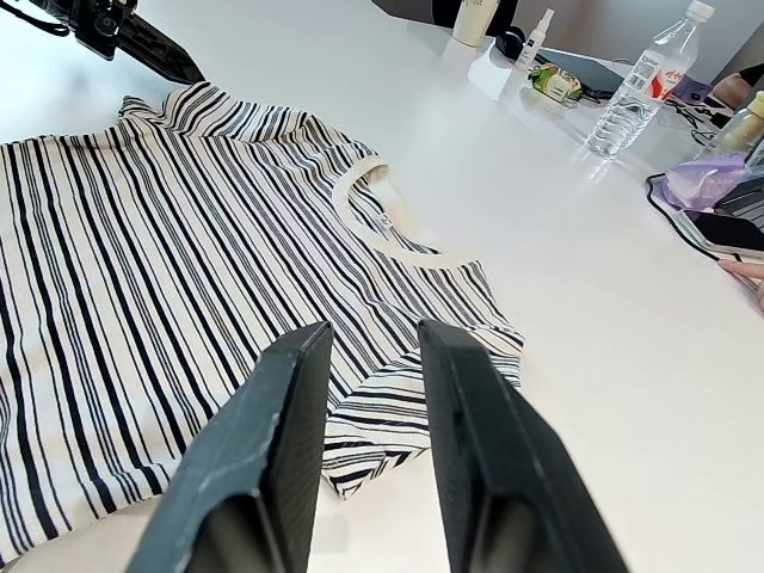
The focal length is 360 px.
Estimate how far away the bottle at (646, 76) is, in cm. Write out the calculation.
Real size ≈ 6.3 cm
Opposite edges: (633, 67), (668, 92)
Size in the image = sqrt((668 - 633)^2 + (92 - 67)^2) = 43 px
Distance = focal length * real size / size in the image = 360 * 6.3 / 43 = 52.7 cm
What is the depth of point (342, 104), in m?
0.458
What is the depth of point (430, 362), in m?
0.087
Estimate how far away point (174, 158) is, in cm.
30.9
